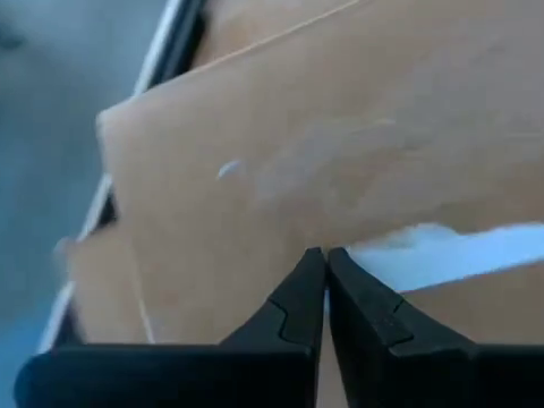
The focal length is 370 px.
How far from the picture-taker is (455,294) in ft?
0.373

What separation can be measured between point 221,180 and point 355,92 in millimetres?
57

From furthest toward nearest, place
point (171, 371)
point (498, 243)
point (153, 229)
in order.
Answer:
point (153, 229)
point (498, 243)
point (171, 371)

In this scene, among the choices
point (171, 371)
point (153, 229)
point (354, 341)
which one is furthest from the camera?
point (153, 229)

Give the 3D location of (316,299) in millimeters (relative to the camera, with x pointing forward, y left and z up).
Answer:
(75, -9, -20)

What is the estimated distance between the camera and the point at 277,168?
0.131 meters

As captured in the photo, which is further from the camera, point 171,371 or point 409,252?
point 409,252

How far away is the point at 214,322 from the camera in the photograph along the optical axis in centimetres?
13.4

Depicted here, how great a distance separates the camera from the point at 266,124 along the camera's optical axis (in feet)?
0.437

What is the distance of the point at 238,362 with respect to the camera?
0.112ft

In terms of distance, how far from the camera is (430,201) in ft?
0.383

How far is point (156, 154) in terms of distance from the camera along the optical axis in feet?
0.475

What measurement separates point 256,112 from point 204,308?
7.4 centimetres

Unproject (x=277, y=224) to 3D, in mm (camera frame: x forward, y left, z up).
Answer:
(130, -2, -7)

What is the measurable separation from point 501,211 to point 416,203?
26 mm

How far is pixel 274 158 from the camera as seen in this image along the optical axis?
0.132 metres

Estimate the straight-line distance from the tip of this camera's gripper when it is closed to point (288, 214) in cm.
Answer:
2.8

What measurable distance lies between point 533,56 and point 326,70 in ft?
0.213

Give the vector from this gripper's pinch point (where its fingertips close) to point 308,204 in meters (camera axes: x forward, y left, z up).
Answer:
(0.019, 0.003, 0.020)

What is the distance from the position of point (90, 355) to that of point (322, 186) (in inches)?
3.94

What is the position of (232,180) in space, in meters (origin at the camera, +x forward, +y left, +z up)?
(0.135, 0.014, 0.008)

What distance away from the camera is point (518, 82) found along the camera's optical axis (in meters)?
0.111

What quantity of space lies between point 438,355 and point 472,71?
104 millimetres

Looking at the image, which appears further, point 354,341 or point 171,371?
point 354,341

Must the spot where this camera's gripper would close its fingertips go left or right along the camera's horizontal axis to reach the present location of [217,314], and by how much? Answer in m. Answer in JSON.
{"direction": "left", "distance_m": 0.035}

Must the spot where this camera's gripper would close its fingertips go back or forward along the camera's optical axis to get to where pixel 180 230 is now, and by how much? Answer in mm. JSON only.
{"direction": "forward", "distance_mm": 31}
